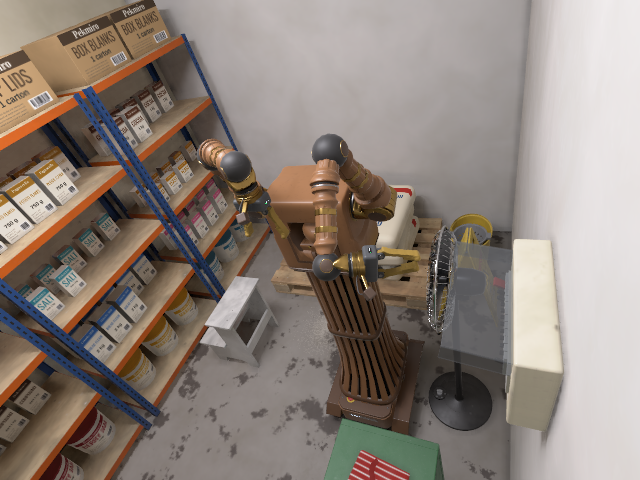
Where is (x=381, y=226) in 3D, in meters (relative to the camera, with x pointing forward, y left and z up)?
(2.422, -0.399, 0.088)

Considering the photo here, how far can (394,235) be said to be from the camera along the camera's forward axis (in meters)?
2.355

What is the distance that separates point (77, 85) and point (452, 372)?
265.1 centimetres

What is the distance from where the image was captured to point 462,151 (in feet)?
8.337

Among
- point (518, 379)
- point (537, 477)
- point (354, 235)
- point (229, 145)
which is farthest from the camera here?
point (229, 145)

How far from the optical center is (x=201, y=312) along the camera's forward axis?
2.945 m

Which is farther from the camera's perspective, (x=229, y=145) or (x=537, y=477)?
(x=229, y=145)

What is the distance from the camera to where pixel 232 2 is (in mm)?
2380

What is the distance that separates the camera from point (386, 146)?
8.904 ft

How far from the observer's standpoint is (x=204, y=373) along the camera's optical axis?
262.7 cm

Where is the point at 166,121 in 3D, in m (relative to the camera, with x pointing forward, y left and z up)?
(2.609, 1.074, 0.829)

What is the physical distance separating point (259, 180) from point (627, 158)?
10.462 ft

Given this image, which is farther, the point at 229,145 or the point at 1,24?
the point at 229,145

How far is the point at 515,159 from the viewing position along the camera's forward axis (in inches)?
96.61

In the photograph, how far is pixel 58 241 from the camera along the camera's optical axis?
2.303 m

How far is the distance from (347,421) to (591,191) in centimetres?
138.5

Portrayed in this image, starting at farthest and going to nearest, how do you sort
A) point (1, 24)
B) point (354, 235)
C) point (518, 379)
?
point (1, 24) > point (354, 235) > point (518, 379)

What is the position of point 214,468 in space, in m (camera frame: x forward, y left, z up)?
(2.122, 0.600, -1.300)

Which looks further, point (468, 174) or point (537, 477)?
point (468, 174)

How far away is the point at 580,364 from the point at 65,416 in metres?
2.424

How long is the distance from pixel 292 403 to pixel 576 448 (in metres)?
1.991

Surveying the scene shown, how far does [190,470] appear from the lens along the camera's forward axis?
7.053 ft

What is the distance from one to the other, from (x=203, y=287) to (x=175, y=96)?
62.86 inches
